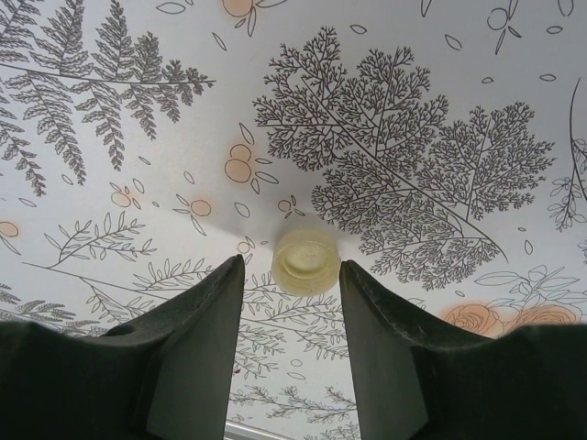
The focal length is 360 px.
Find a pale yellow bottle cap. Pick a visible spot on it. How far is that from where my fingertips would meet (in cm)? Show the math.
Where the fingertips would meet: pixel (291, 265), depth ~ 14.9 cm
Pale yellow bottle cap: pixel (306, 261), depth ~ 16.0 cm
Forward = object depth - fingertip depth = 16.0 - 14.9 = 1.1 cm
Right of the fingertips ~ 0.7 cm
Down from the fingertips ~ 0.0 cm
Straight-line distance = sqrt(forward**2 + right**2 + down**2) = sqrt(1.1**2 + 0.7**2 + 0.0**2) = 1.3 cm
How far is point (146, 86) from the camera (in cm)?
13.1
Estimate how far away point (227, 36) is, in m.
0.122
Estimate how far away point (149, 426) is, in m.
0.061
